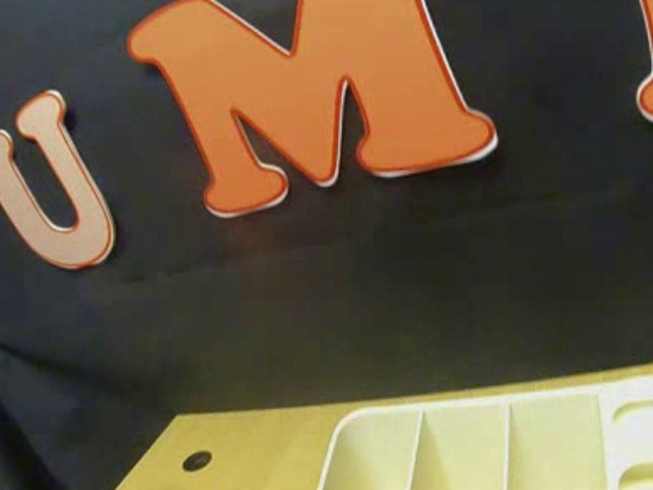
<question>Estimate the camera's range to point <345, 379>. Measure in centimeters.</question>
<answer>about 72.3 cm</answer>
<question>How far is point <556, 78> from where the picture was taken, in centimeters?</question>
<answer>about 46.6 cm</answer>
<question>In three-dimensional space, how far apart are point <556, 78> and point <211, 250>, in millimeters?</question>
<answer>about 466 mm</answer>
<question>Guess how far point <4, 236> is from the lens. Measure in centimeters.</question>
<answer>about 80.4 cm</answer>
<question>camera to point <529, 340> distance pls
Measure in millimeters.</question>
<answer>about 616 mm</answer>
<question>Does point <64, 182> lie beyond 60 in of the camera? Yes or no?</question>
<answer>no</answer>
